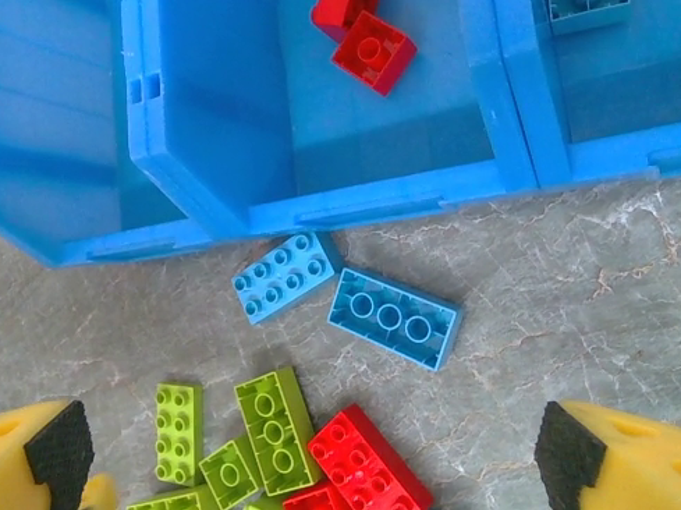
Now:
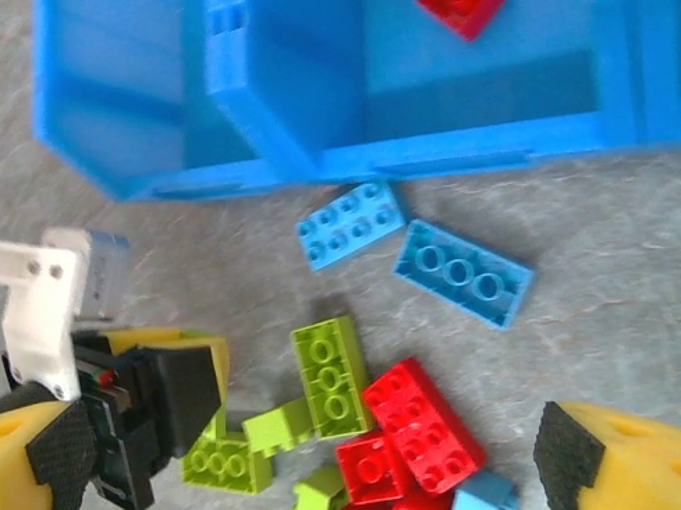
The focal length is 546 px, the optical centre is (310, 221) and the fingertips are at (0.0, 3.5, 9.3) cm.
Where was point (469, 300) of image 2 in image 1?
[402, 343]
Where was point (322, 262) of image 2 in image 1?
[260, 315]
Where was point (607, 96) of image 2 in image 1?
[496, 146]
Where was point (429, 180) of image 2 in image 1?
[357, 228]
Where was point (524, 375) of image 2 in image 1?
[461, 413]
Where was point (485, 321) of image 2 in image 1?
[418, 362]
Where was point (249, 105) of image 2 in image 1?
[173, 168]
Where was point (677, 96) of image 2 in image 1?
[561, 143]
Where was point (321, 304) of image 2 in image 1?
[262, 357]
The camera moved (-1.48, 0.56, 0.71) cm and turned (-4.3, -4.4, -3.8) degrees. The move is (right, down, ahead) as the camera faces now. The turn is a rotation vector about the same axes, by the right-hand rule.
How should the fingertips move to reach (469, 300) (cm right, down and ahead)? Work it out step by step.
Match in image 1: (402, 343)
Lens distortion: small
Corrected for the turn = (402, 343) rotated by (4.3, 4.4, 3.8) degrees = (437, 309)
Disparity in x = 437 − 469 = -32 px
Pixels from centre = 437 − 310 = 127 px
Depth = (focal length × move right − pixels from centre × move ahead) / disparity = (546 × (-1.48) − 127 × 0.71) / (-32) = (-808.08 − 90.17) / (-32) = -898.25 / (-32) = 28.1 cm
Right of the camera = (x − centre x) × depth / focal length = (469 − 310) × 28.1 / 546 = 8.2 cm
Down from the camera = (y − centre y) × depth / focal length = (300 − 221) × 28.1 / 546 = 4.1 cm
From the fingertips = (right, down, depth) − fingertips = (8.2, 4.1, 28.1) − (0.0, 3.5, 9.3) = (8.2, 0.6, 18.8) cm
If I closed now, would that point be between the fingertips? no
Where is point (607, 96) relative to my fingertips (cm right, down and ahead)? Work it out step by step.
Match in image 1: (496, 146)
Lens distortion: small
Corrected for the turn = (496, 146) rotated by (4.3, 4.4, 3.8) degrees = (553, 115)
Disparity in x = 553 − 607 = -54 px
Pixels from centre = 553 − 310 = 243 px
Depth = (focal length × move right − pixels from centre × move ahead) / disparity = (546 × (-1.48) − 243 × 0.71) / (-54) = (-808.08 − 172.53) / (-54) = -980.61 / (-54) = 18.2 cm
Right of the camera = (x − centre x) × depth / focal length = (607 − 310) × 18.2 / 546 = 9.9 cm
Down from the camera = (y − centre y) × depth / focal length = (96 − 221) × 18.2 / 546 = -4.2 cm
From the fingertips = (right, down, depth) − fingertips = (9.9, -4.2, 18.2) − (0.0, 3.5, 9.3) = (9.9, -7.7, 8.9) cm
If I closed now, would that point be between the fingertips? no
